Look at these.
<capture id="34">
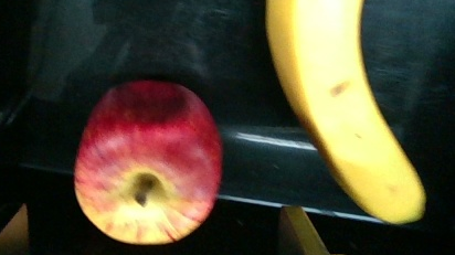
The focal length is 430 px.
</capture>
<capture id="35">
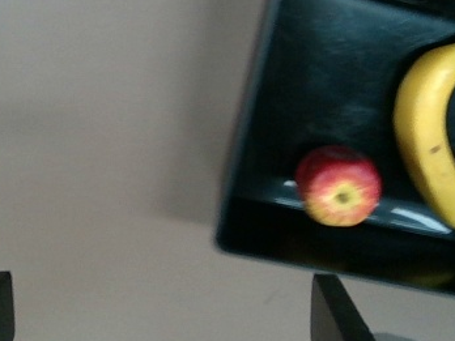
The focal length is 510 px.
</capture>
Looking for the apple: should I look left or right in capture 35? Right.
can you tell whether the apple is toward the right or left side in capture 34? Left.
